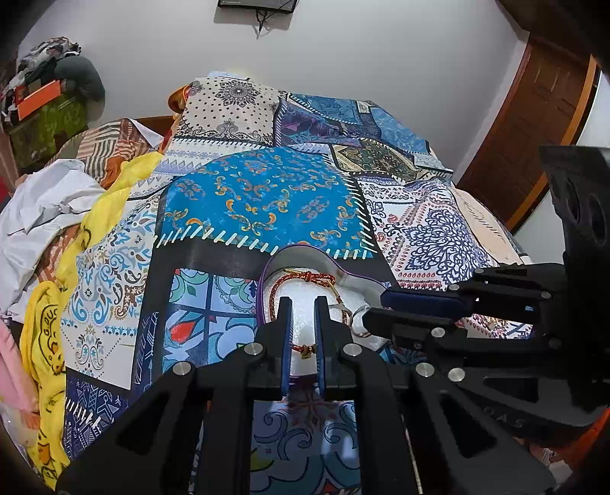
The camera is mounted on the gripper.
Input: From where this photo was taken, how far away is point x=181, y=163?
Output: 381 mm
Input: Point x=237, y=218 is how far from the camera?
Output: 205 mm
Input: What's the camera-distance offset of point x=189, y=97 beyond point x=337, y=272?
Output: 242 mm
